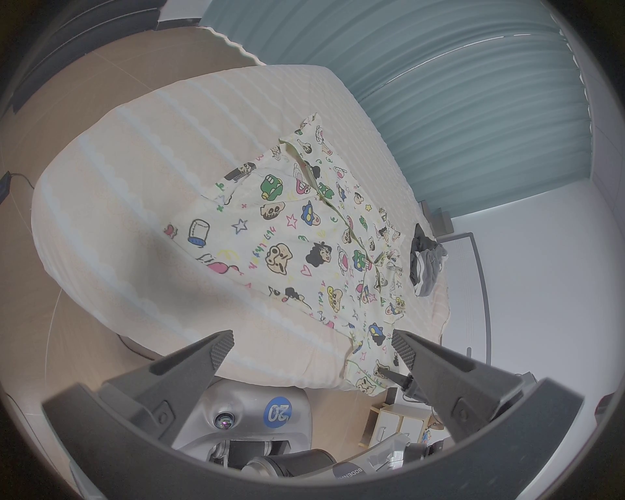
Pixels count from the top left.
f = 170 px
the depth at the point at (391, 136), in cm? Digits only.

122.7

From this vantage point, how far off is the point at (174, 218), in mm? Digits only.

167

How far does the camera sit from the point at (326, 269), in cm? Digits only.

30.2

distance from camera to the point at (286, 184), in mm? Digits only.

283

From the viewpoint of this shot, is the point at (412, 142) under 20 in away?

No.

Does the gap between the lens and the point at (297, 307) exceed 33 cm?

No.

